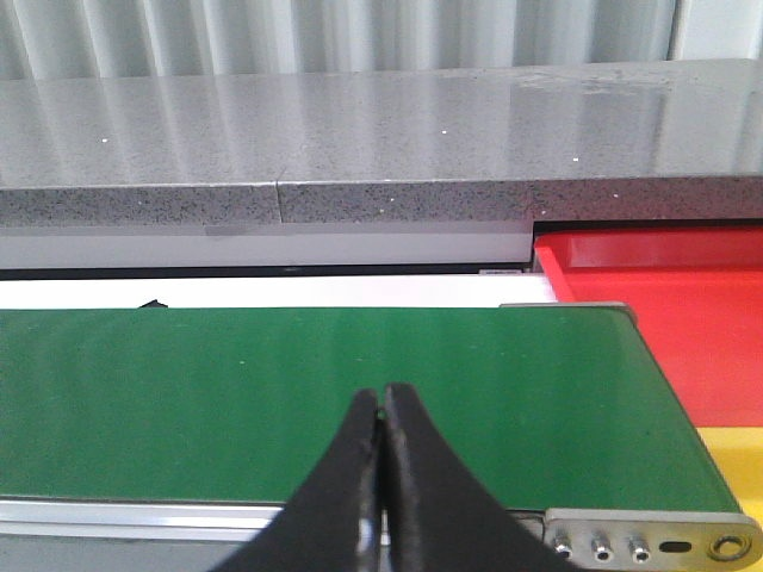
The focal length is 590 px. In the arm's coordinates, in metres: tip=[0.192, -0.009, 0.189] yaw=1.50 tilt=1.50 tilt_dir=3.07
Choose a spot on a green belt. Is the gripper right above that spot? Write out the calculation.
Green belt: pixel (298, 399)
Spot straight below the gripper: below the picture
Error right in the picture ≈ -0.045 m
Error up in the picture ≈ 0.145 m
Picture right, in the arm's axes = (cos(yaw), sin(yaw)) = (cos(1.50), sin(1.50)) = (0.071, 0.997)
Picture up, in the arm's axes = (-sin(yaw), cos(yaw)) = (-0.997, 0.071)
Move = error right × picture right + error up × picture up = -0.045 × (0.071, 0.997) + 0.145 × (-0.997, 0.071) = (-0.148, -0.035) m
New position = tip + move = (0.192, -0.009) + (-0.148, -0.035) = (0.044, -0.044) m
Distance to move = √((-0.148)² + (-0.035)²) = 0.152 m
Lined up (within 0.02 m)? 0.152 ≥ 0.02, so no
